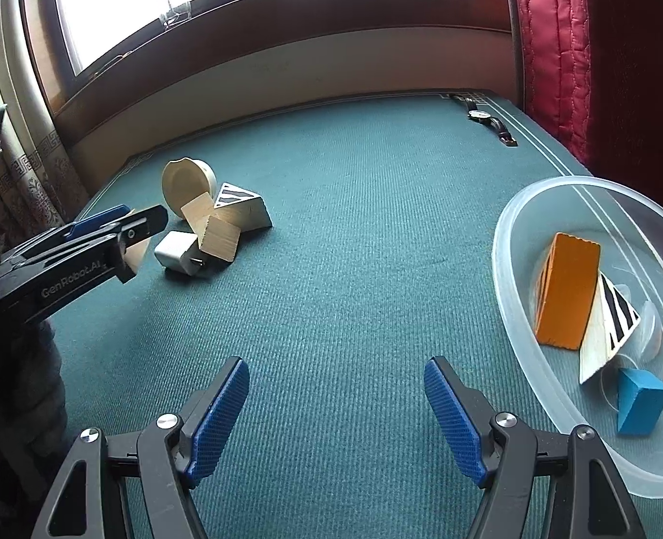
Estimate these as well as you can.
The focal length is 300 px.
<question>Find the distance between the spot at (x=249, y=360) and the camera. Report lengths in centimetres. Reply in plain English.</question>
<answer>The spot at (x=249, y=360) lies at roughly 16.0 centimetres from the camera.</answer>
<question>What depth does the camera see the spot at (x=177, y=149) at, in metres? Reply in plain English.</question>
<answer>Measured from the camera, the spot at (x=177, y=149) is 0.473 metres away.</answer>
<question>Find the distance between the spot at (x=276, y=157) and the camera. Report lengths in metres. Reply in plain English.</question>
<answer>In camera coordinates, the spot at (x=276, y=157) has a depth of 0.334 metres.</answer>
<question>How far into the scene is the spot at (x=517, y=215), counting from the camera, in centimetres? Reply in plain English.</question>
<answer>Measured from the camera, the spot at (x=517, y=215) is 15.2 centimetres away.</answer>
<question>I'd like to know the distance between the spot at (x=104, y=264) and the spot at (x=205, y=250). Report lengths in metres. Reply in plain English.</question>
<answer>The Euclidean distance from the spot at (x=104, y=264) to the spot at (x=205, y=250) measures 0.089 metres.</answer>
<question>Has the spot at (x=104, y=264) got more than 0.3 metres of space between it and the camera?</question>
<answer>No.</answer>
